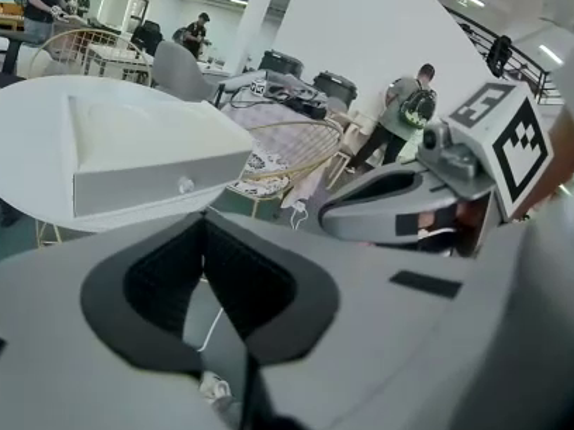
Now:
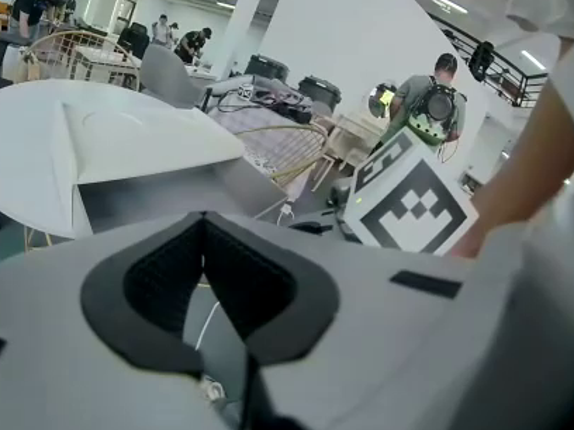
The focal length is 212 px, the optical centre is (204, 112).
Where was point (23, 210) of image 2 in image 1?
[31, 203]
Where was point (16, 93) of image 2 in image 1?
[24, 88]
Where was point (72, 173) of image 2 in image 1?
[73, 163]
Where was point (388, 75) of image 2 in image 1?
[405, 70]
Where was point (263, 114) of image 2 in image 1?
[277, 110]
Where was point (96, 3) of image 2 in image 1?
[109, 2]
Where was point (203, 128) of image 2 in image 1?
[211, 121]
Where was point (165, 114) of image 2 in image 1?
[173, 107]
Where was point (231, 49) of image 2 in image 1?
[244, 45]
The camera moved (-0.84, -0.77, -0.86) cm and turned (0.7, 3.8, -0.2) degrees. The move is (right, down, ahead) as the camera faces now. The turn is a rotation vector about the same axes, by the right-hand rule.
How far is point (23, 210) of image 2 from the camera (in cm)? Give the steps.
In image 1: (31, 203)
Lens distortion: too large to triangulate
Estimated depth ≈ 17.0 cm
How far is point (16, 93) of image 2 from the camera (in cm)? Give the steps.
In image 1: (24, 88)
Lens distortion: too large to triangulate
Estimated depth ≈ 36.6 cm
